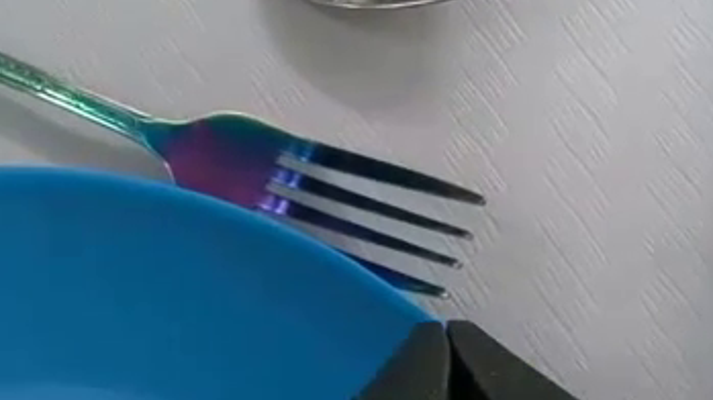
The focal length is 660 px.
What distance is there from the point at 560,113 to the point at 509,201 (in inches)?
0.93

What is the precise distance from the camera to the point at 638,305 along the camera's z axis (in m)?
0.140

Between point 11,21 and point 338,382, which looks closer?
point 338,382

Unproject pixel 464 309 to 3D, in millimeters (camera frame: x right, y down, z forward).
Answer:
(24, 24, 141)

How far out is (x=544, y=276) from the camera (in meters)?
0.142

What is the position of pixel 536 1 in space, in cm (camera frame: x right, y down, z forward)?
(4.2, -4.6, 15.4)

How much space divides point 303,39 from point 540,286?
7.7 cm

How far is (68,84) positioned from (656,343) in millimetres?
142

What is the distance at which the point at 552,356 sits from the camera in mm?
139

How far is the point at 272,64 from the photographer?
0.503 feet

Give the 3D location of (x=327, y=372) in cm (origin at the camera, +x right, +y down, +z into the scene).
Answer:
(-0.5, 3.4, 12.8)

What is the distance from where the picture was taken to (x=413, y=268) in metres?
0.143

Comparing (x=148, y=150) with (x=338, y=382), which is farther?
(x=148, y=150)

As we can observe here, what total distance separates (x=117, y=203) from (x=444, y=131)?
70 mm

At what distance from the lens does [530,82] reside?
0.151 m

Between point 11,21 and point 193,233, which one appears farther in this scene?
point 11,21

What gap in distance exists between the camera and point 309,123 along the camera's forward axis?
5.93 inches

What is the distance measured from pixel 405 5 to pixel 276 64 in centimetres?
3.2

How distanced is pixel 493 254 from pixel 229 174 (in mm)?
60

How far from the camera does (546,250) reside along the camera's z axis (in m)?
0.143

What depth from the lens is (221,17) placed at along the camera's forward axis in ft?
0.512
